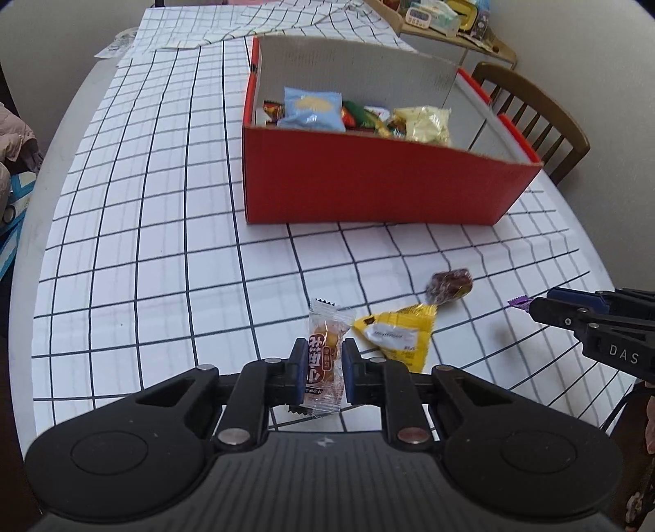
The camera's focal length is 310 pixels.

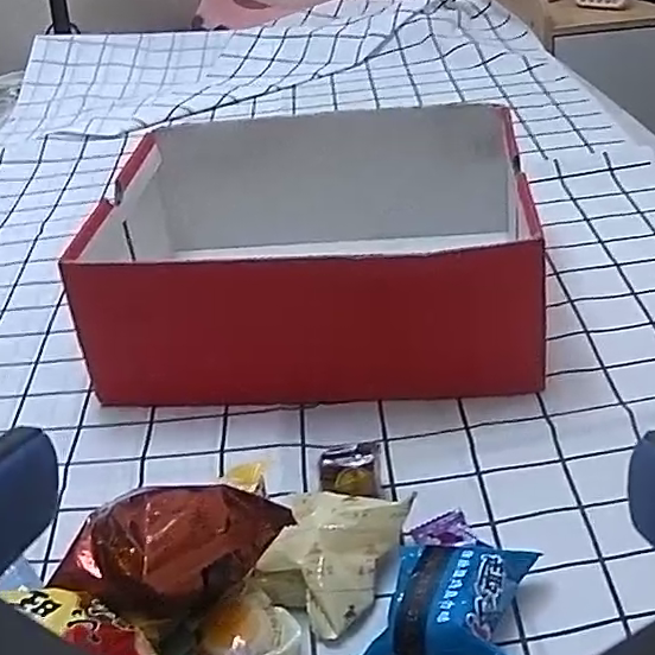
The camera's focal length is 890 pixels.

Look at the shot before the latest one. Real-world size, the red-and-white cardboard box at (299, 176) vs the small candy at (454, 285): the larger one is the red-and-white cardboard box.
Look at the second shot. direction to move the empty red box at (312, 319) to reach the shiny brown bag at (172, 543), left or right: left
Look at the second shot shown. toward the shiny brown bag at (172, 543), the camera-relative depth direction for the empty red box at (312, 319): closer
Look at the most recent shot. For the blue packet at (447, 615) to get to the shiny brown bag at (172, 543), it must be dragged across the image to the left.
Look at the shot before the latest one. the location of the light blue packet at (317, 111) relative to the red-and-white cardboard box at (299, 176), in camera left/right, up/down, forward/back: 1.3 centimetres to the right, 6.9 centimetres up and 1.9 centimetres forward
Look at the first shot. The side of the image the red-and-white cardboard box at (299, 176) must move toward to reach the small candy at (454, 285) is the right.
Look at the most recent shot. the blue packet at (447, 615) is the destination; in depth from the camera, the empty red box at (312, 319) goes closer
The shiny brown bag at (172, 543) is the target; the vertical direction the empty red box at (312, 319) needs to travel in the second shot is down.
